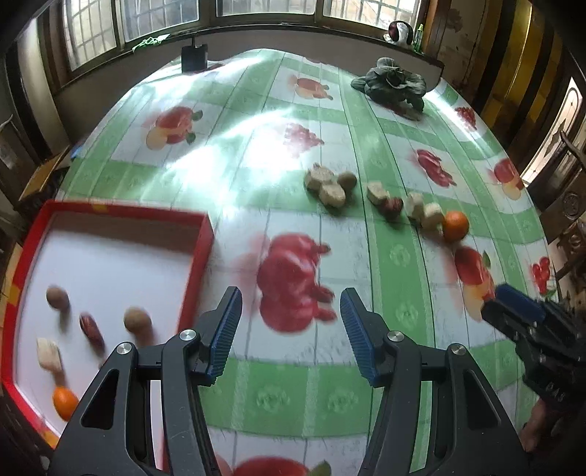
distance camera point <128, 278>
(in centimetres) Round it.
16 cm or so.

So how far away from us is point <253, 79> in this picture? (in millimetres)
Maybe 345 mm.

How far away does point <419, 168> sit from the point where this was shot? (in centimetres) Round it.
It's about 28 cm away.

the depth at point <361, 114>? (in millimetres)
Looks like 354 mm.

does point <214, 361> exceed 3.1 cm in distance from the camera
yes

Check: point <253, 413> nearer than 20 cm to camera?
yes

